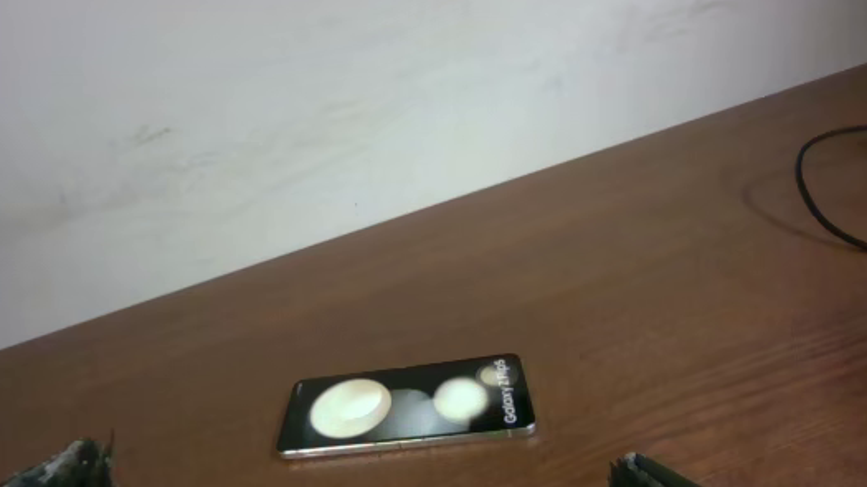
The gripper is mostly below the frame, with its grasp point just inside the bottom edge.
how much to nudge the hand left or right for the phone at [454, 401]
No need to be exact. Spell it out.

right six centimetres

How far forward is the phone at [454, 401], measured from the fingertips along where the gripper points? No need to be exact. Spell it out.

twenty-one centimetres

